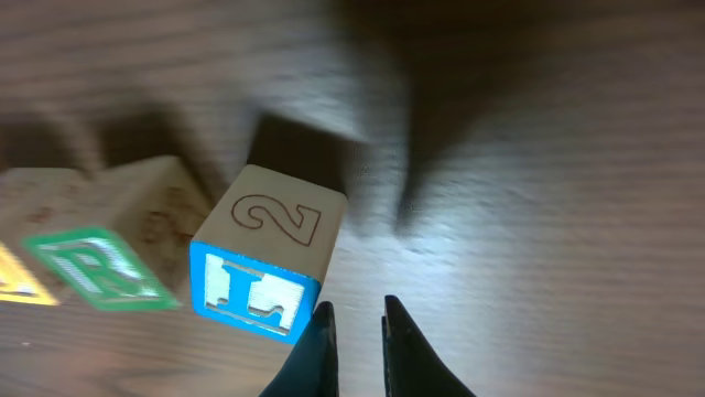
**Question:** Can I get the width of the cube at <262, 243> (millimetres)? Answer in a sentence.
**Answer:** The width across the cube at <262, 243> works out to 30 millimetres.

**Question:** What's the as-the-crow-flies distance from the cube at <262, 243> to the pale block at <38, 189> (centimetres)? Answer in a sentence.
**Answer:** The estimated distance from the pale block at <38, 189> to the cube at <262, 243> is 7.8 centimetres.

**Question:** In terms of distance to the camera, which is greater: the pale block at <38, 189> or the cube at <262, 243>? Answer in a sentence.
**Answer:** As for the pale block at <38, 189> and the cube at <262, 243>, the farther away is the pale block.

